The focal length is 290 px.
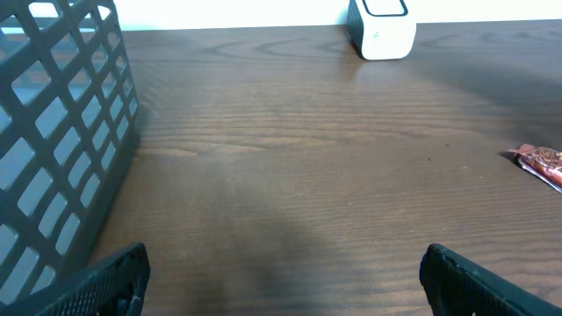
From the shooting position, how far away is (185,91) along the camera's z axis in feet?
1.28

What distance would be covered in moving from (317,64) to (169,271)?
0.36m

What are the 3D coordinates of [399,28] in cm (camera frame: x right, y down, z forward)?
(17.8, -19.9, 43.4)

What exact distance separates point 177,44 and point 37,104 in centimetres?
38.2

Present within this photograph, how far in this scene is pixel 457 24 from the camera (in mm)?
591

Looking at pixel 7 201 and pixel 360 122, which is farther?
pixel 360 122

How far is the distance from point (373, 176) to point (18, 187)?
0.896ft

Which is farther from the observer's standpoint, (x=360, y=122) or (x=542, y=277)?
(x=360, y=122)

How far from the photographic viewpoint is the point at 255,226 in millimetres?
251

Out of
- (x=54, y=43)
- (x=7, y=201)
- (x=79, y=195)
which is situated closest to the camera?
(x=7, y=201)

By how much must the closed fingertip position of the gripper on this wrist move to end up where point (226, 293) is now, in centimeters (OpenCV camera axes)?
(-4.2, 6.7, 11.6)

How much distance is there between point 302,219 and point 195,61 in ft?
1.06

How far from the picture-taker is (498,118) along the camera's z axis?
370 mm

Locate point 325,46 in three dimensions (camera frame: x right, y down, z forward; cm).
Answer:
(7.3, -19.5, 49.6)

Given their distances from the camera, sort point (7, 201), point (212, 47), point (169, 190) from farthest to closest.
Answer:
point (212, 47) → point (169, 190) → point (7, 201)

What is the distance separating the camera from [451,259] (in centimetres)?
8.0

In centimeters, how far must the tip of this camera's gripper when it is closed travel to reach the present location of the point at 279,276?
14.0

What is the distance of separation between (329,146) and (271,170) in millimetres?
76

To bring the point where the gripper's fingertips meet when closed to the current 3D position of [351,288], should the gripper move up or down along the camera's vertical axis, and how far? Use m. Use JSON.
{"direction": "down", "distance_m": 0.066}

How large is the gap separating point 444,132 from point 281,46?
0.29 m

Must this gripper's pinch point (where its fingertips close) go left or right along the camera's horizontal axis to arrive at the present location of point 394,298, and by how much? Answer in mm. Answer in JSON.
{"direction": "right", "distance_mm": 85}

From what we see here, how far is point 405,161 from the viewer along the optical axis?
311 mm

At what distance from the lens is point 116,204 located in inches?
10.29

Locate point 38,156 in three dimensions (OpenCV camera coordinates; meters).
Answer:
(-0.133, -0.001, 0.153)

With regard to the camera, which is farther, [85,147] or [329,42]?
[329,42]

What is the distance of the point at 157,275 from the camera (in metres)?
0.22

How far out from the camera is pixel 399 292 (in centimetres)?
21.6
